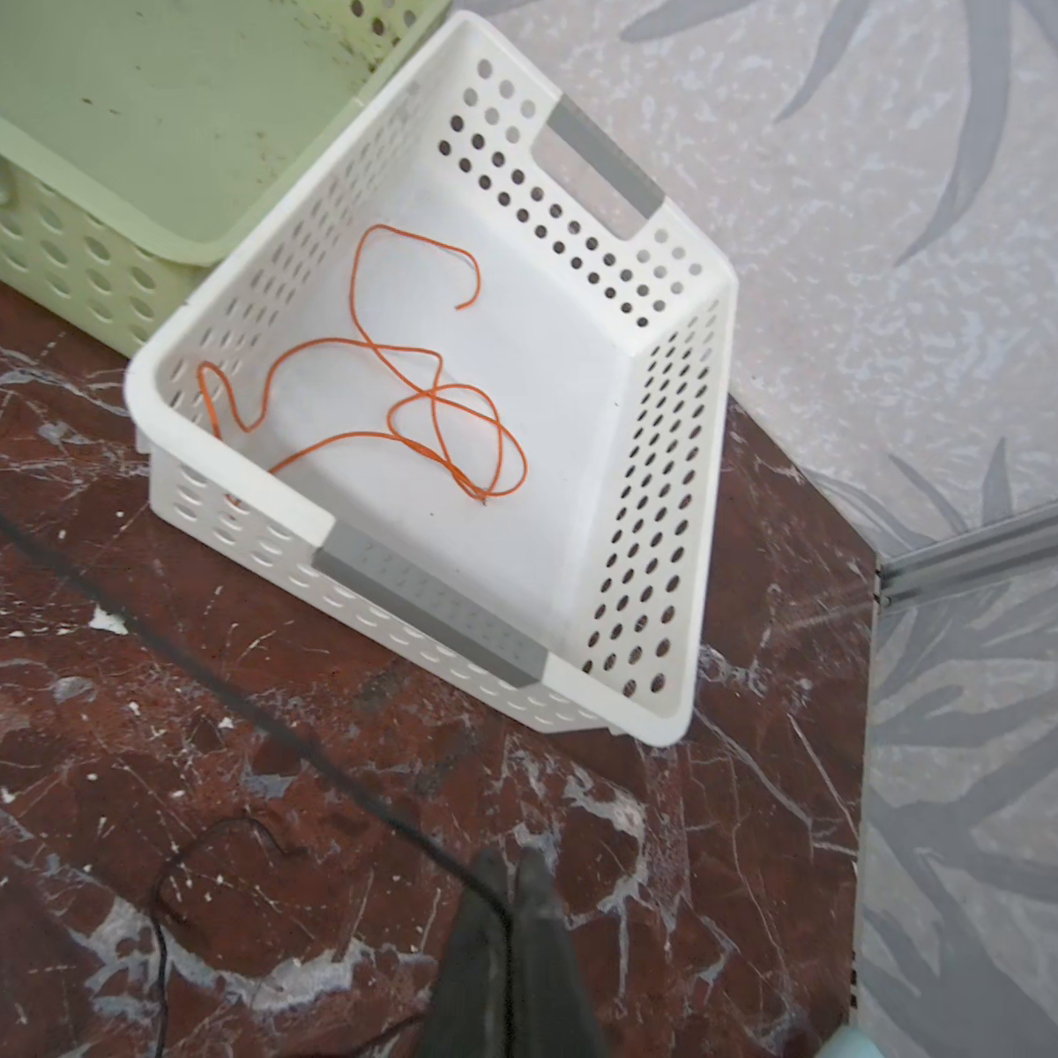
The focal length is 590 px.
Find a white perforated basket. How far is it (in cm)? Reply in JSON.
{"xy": [656, 511], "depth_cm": 30.4}
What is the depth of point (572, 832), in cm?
27.5
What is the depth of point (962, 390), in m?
0.45
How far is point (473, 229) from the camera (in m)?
0.37
